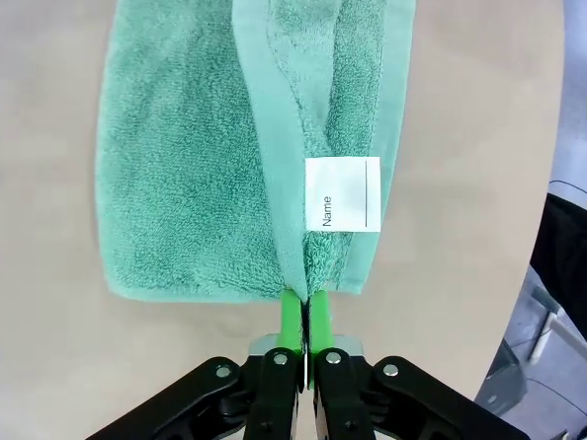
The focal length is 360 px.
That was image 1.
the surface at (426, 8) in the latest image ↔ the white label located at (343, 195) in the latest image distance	5.5 inches
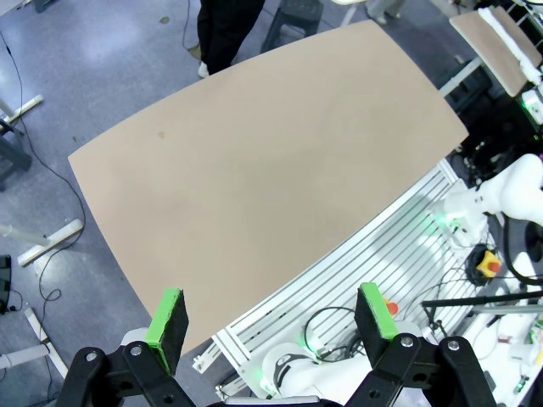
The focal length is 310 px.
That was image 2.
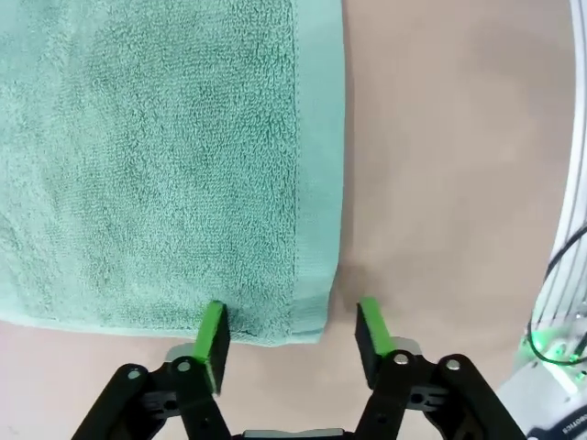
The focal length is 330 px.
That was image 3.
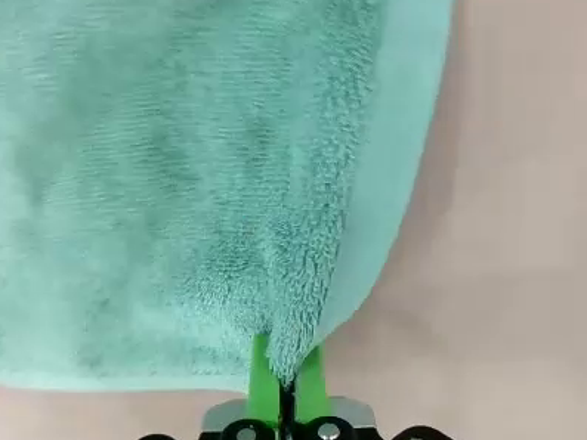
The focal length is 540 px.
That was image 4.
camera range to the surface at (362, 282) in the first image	8.6 inches
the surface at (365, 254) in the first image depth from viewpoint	8.4 inches
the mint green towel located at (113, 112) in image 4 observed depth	6.1 inches
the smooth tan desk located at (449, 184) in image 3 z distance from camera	5.2 inches
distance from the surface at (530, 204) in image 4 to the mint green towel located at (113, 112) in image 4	5.3 inches
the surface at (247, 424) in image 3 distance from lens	7.6 inches
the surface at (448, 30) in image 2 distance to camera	101.8 inches
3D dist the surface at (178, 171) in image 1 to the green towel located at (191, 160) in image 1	0.3 inches
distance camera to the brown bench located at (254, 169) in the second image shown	31.0 inches
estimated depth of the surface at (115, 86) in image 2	68.7 inches
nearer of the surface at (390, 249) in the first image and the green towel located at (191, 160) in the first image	the green towel located at (191, 160) in the first image
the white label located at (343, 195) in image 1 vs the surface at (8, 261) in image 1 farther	the surface at (8, 261) in image 1
